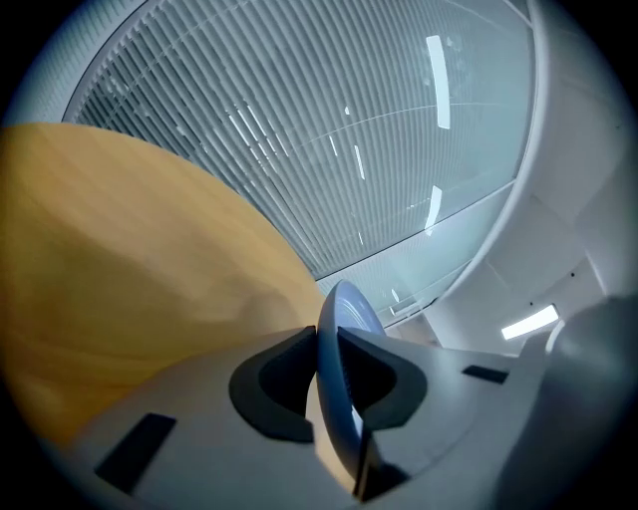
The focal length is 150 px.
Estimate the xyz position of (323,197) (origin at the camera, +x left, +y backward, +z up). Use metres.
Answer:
(-0.009, -0.442, 0.173)

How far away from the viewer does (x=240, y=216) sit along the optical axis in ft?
0.840

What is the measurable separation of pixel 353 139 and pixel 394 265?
714mm

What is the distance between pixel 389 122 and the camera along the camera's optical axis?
309 millimetres

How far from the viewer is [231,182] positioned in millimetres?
335

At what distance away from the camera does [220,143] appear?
0.262 m

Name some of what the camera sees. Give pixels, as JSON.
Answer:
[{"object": "plate", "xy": [345, 315]}]

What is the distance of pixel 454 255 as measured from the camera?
1.085 m

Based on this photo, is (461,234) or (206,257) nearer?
(206,257)

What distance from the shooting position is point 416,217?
0.609m

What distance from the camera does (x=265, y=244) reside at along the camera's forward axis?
313 mm

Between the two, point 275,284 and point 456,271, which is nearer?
point 275,284

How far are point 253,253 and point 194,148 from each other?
30.0 centimetres

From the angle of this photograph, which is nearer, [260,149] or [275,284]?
[275,284]

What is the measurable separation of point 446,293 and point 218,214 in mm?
3487

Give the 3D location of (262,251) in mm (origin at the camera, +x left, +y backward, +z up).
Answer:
(114, -286, 6)

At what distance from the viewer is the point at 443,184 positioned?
1.650 feet

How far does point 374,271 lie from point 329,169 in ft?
2.022
